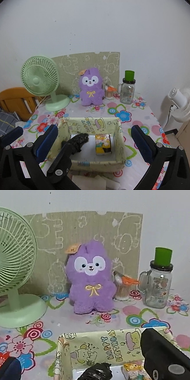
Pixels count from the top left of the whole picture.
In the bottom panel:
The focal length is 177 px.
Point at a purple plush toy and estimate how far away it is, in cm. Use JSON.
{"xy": [90, 279], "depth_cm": 49.0}
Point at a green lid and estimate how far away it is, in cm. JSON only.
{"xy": [163, 257], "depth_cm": 46.5}
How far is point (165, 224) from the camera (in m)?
0.540
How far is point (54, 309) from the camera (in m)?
0.541
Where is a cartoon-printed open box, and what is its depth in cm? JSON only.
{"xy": [62, 365], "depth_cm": 25.1}
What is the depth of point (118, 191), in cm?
46.7
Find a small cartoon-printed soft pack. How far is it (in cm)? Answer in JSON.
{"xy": [136, 377], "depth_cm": 28.4}
